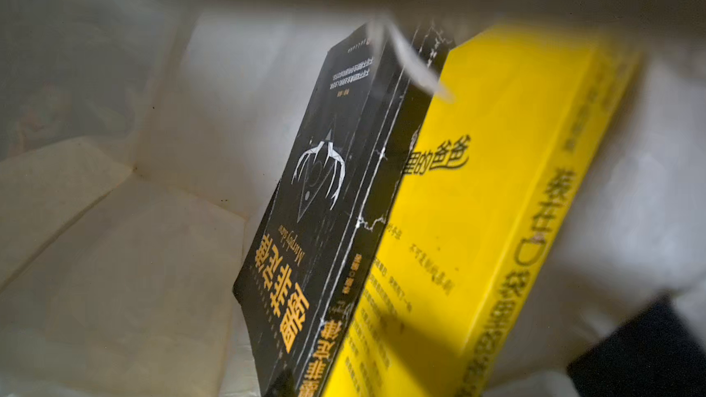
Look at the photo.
Filling the blank in 'the yellow book at column 498, row 163 is to the ___ of the dark book at column 297, row 286', which word makes it true, left or right? -> right
Suppose a coordinate system puts the dark book at column 297, row 286 at a lower x than the yellow book at column 498, row 163. Toward which image side, left or right, does x increase? -> right
